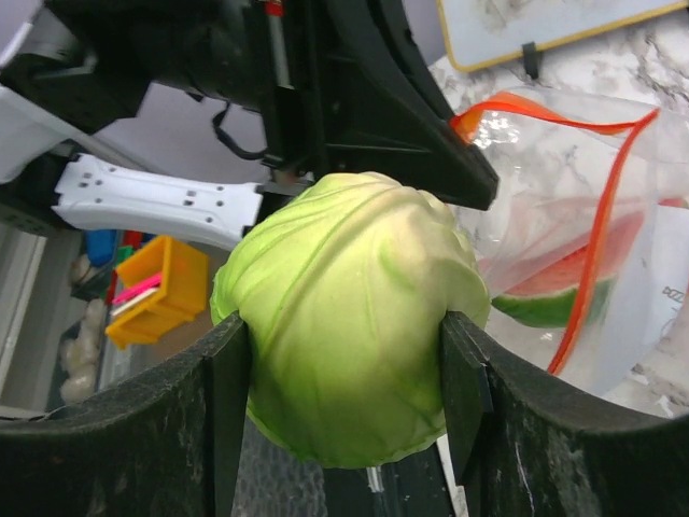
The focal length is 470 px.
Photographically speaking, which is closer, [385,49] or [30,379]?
[385,49]

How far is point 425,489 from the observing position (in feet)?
1.264

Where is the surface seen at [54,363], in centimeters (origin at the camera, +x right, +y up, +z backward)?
(-136.7, -49.7, -226.3)

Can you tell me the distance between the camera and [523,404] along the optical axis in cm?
7.1

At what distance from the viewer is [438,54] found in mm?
637

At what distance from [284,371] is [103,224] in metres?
0.419

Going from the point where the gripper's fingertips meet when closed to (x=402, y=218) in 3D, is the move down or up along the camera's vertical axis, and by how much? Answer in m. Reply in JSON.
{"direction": "up", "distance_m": 0.031}

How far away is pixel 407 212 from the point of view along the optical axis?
0.137m

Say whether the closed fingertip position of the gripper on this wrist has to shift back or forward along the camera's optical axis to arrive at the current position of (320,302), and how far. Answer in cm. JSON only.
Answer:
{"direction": "back", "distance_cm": 2.3}

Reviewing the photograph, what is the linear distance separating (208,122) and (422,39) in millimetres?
324

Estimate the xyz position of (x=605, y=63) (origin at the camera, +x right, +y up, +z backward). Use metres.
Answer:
(0.258, 0.193, -0.444)

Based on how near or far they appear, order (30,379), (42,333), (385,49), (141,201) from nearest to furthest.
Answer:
(385,49), (141,201), (30,379), (42,333)

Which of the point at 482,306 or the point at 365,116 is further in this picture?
the point at 365,116

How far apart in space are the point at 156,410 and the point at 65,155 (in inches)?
18.47

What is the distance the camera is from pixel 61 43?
25.8cm

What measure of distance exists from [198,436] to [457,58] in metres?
0.541

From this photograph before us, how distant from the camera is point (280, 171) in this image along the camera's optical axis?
0.221 metres

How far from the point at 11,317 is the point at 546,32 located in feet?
7.248

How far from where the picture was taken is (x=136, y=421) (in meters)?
0.069

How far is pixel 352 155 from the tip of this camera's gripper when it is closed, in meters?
0.097

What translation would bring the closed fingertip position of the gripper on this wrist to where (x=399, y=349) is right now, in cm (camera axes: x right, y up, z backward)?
(1.3, -0.5, 2.7)

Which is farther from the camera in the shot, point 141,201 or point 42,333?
point 42,333

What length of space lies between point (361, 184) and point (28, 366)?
251.3 cm

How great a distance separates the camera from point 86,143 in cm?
66.7

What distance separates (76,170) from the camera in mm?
460

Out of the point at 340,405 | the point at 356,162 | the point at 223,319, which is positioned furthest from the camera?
the point at 356,162

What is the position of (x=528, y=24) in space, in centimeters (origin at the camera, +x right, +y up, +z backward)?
(19.1, 24.3, -47.2)
